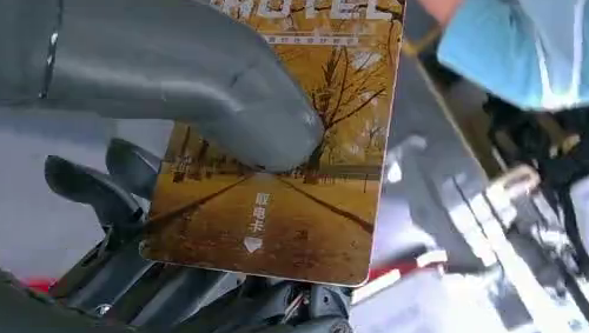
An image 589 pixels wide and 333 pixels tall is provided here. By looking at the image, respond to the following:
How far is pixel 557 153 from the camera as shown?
1.918 metres

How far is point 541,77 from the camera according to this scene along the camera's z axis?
2.236ft

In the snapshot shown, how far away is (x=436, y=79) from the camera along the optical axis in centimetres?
281.1

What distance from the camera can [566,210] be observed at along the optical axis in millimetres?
1820

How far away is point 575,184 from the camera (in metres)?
1.803

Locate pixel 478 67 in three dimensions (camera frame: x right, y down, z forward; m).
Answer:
(0.254, -0.135, 0.711)

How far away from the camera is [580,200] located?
5.800 feet

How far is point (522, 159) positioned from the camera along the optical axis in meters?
2.045

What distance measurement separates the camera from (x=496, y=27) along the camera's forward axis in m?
0.687

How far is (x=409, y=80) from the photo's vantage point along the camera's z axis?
109.41 inches
